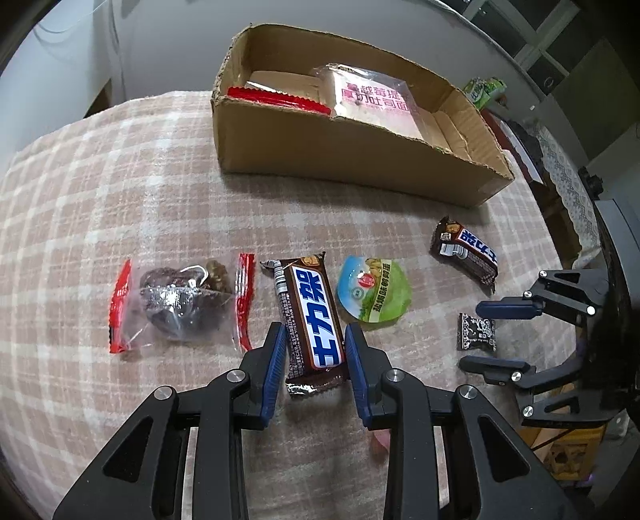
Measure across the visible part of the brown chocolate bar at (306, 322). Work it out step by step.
Real size ≈ 7.0 cm
Opposite edges: (293, 258), (320, 390)
Size in pixels = √((320 − 293)² + (390 − 258)²) = 135 px
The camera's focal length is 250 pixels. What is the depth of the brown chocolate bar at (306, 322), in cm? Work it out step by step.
Depth = focal length × real size ÷ size in pixels = 250 × 7.0 ÷ 135 = 13.0 cm
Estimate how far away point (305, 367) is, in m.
0.111
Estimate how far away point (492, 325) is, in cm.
16.7
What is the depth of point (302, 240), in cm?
15.6
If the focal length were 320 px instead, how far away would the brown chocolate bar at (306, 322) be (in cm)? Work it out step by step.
Depth = focal length × real size ÷ size in pixels = 320 × 7.0 ÷ 135 = 16.6 cm
